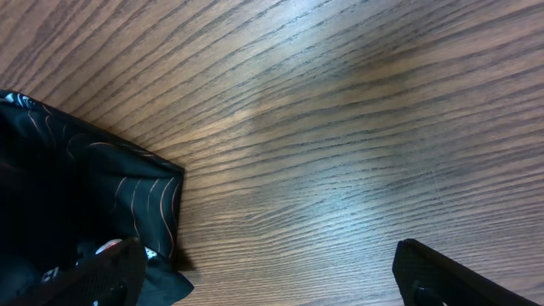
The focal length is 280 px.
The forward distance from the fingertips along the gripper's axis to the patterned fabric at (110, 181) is 9.3 centimeters.
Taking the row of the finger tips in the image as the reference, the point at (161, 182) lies above it.
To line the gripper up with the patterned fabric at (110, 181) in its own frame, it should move 11.1 centimeters left and 2.7 centimeters down.
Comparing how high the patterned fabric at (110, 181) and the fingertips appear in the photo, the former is higher.
